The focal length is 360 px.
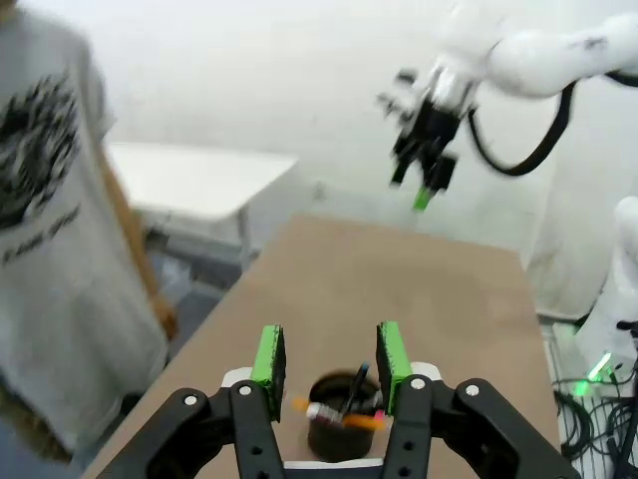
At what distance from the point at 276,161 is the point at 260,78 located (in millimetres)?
696

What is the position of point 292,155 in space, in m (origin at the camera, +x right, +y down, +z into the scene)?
(-0.139, -0.477, 1.885)

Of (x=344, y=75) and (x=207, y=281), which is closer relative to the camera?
(x=344, y=75)

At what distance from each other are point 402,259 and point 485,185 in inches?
43.10

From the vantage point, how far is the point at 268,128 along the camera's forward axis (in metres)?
1.85

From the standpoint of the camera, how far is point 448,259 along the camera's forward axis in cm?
76.9

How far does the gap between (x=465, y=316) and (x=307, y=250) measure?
357 mm

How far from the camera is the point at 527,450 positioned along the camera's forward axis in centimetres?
6.7

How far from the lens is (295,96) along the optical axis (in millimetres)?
1719

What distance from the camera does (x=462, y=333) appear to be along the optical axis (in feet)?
1.87

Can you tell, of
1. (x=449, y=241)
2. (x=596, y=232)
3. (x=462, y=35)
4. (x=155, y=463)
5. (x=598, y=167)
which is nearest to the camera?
(x=155, y=463)

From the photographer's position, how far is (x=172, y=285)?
197.3 cm

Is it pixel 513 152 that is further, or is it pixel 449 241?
pixel 513 152

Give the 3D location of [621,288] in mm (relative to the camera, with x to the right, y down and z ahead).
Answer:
(603, 88, 535)

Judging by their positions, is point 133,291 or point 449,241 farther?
point 449,241

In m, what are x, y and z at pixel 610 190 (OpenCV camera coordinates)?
(1.418, -0.265, 1.333)

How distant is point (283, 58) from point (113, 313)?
5.197 ft

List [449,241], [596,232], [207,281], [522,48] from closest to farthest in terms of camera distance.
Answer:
[522,48] → [449,241] → [596,232] → [207,281]

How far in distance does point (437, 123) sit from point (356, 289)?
339 mm

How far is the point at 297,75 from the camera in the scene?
65.55 inches

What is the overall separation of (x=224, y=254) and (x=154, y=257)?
51.1cm

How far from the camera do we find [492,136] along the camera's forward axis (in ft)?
4.89

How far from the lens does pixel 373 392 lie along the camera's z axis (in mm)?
367
